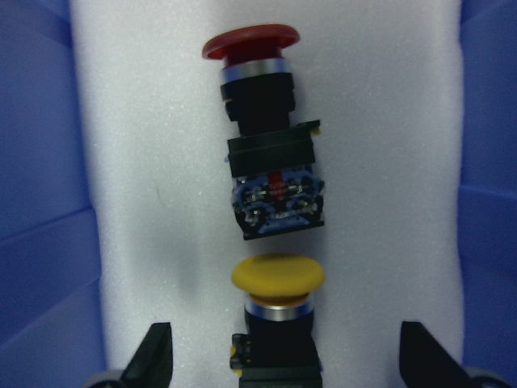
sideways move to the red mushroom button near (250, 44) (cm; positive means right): -1.6
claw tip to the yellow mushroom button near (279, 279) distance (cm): 2.5
